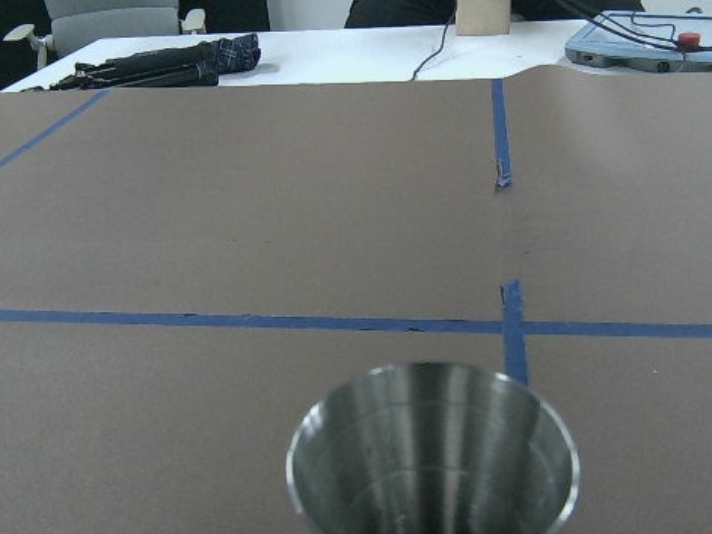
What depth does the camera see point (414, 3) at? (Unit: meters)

1.392 meters.

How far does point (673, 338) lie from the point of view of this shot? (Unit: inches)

12.6 inches.

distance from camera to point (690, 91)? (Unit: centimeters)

60.4 centimeters.

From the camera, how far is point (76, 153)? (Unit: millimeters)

590 millimeters.

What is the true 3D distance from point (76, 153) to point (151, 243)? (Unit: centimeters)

20.0 centimeters.

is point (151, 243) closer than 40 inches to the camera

Yes.

